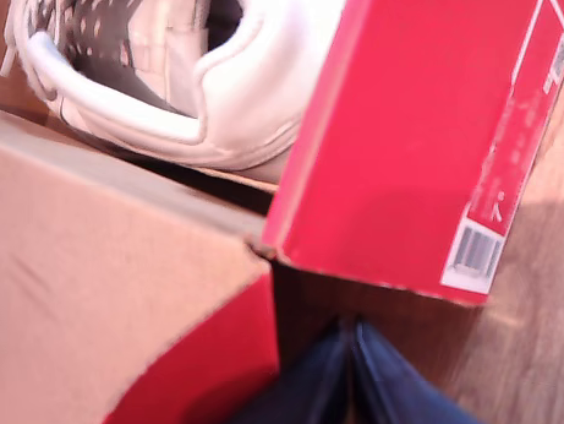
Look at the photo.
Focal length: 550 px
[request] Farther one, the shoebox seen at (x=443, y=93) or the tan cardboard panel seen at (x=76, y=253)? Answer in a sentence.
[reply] Comparing how far the shoebox seen at (x=443, y=93) and the tan cardboard panel seen at (x=76, y=253) are from the camera, the farther is the tan cardboard panel.
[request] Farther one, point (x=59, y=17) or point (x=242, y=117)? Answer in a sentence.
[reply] Comparing how far point (x=59, y=17) and point (x=242, y=117) are from the camera, the farther is point (x=59, y=17).
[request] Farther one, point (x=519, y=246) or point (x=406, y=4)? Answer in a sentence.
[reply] Comparing how far point (x=519, y=246) and point (x=406, y=4) are from the camera, the farther is point (x=519, y=246).
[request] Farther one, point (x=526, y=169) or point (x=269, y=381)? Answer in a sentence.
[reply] Comparing how far point (x=526, y=169) and point (x=269, y=381) are from the camera, the farther is point (x=526, y=169).
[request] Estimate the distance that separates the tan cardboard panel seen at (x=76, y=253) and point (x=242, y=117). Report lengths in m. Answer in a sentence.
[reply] The distance from the tan cardboard panel seen at (x=76, y=253) to point (x=242, y=117) is 0.059 m.
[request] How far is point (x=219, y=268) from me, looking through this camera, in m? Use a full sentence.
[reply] The distance between the camera and point (x=219, y=268) comes out to 0.112 m.
